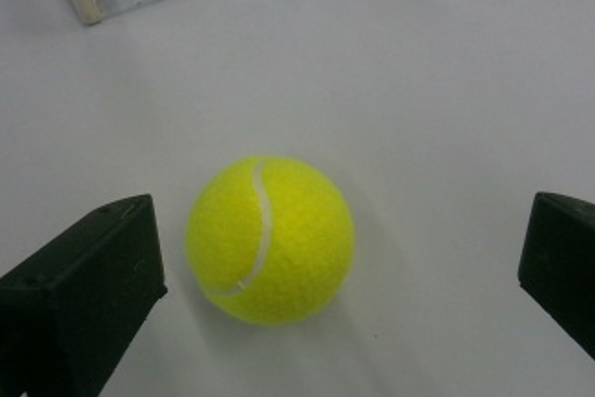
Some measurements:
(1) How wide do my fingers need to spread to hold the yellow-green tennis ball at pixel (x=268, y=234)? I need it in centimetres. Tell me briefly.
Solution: About 6.1 centimeters across.
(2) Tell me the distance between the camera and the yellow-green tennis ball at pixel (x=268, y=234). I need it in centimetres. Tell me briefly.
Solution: Somewhere near 13.1 centimeters.
